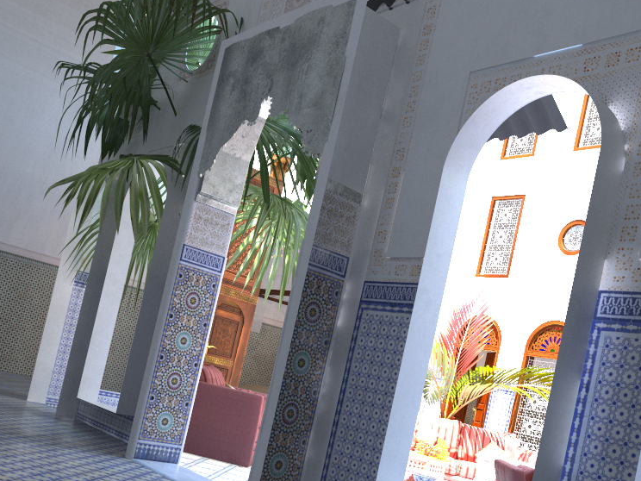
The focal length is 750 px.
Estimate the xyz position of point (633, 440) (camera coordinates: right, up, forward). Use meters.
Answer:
(0.93, -0.60, 2.23)

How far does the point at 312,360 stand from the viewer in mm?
3332

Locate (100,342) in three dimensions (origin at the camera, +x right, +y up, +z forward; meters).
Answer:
(-1.53, -0.70, 5.13)

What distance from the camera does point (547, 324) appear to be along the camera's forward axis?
800 centimetres

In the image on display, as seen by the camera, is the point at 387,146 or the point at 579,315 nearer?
the point at 579,315

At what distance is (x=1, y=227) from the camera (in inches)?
330

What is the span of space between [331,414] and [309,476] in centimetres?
30

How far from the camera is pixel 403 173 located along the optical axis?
3.37m

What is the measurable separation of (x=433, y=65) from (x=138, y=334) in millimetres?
2409

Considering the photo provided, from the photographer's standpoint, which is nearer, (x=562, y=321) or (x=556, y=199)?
(x=562, y=321)

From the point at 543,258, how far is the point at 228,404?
4393 millimetres

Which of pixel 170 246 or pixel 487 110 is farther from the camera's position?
pixel 170 246

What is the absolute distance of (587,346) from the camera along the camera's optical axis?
8.02ft

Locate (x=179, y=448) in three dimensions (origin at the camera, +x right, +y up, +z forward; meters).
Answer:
(-0.79, -1.16, 4.10)

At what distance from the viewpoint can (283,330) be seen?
10.5 feet

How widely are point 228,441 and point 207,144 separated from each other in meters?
2.23

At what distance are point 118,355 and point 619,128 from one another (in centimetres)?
768

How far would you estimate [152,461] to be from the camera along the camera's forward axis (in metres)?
3.98

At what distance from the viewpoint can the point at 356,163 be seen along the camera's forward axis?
3.51 meters

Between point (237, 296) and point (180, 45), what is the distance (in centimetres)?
235

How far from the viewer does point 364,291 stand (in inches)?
131

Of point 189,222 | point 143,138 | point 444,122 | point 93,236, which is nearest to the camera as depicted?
point 444,122

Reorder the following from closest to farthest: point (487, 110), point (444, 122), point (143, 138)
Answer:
point (487, 110)
point (444, 122)
point (143, 138)
